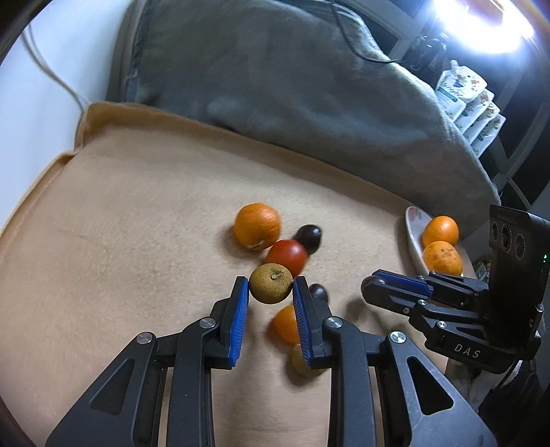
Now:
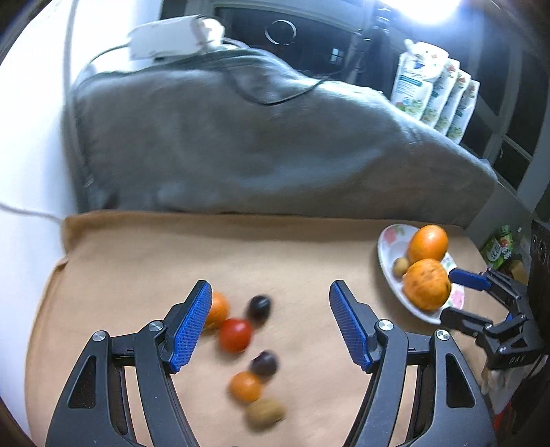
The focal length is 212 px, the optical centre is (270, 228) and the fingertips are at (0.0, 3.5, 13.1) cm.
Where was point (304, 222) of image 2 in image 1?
[344, 177]
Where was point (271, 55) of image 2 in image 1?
[363, 22]
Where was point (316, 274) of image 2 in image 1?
[353, 225]
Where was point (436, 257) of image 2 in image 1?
[450, 242]
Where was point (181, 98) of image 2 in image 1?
[275, 21]
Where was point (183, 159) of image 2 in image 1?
[254, 75]
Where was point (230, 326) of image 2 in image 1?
[285, 246]
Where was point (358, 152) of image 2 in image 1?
[408, 128]
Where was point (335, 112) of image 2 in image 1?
[400, 88]
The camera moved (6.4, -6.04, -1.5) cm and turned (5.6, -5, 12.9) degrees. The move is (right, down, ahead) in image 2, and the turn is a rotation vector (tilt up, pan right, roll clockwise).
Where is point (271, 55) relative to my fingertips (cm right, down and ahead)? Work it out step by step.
In image 1: (363, 22)
Lens distortion: too large to triangulate
Depth by eye ≈ 16.8 cm
Right of the camera ≈ 0.1 cm
Down from the camera ≈ -18.3 cm
Offset = (right, down, depth) - fingertips = (0.1, -18.3, 16.8) - (0.0, 3.5, 13.1) = (0.1, -21.8, 3.7) cm
Between the fingers? no
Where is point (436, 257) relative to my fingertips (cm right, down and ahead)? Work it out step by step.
In image 1: (450, 242)
Lens distortion: too large to triangulate
Depth by eye ≈ 23.2 cm
Right of the camera ≈ 23.6 cm
Down from the camera ≈ 4.2 cm
Offset = (right, down, depth) - fingertips = (23.6, 4.2, 23.2) - (0.0, 3.5, 13.1) = (23.6, 0.7, 10.1) cm
Between the fingers? no
